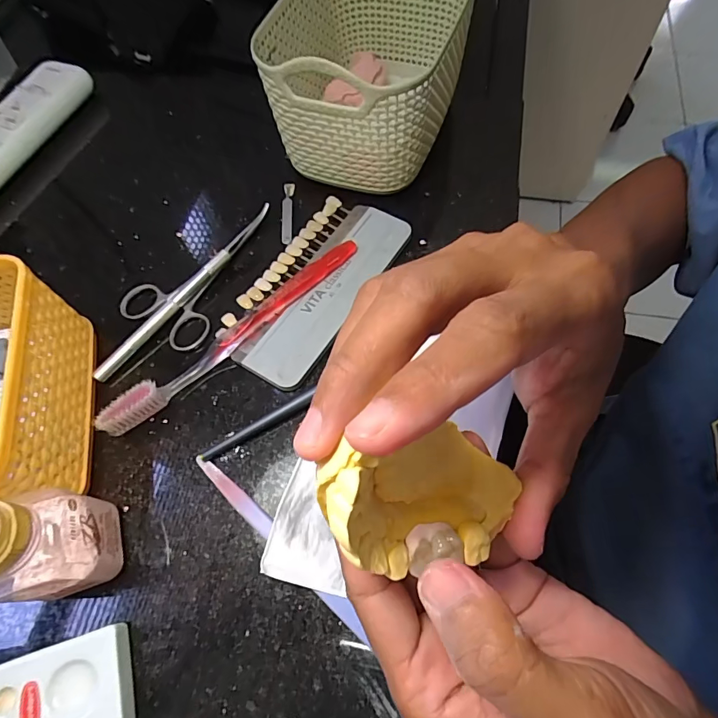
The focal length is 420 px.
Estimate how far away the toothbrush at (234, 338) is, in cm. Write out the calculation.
Opposite edges: (100, 431), (356, 252)
Actual size across the line of sight: about 19.6 cm
Size in pixels = sqrt((356 - 100)^2 + (431 - 252)^2) = 312 px
Distance = focal length * actual size / size in pixels = 420 * 19.6 / 312 = 26.4 cm
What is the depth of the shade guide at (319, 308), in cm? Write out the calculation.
Opposite edges: (390, 214), (258, 377)
Actual size across the line of sight: about 14.1 cm
Size in pixels = sqrt((390 - 258)^2 + (377 - 214)^2) = 210 px
Distance = focal length * actual size / size in pixels = 420 * 14.1 / 210 = 28.2 cm
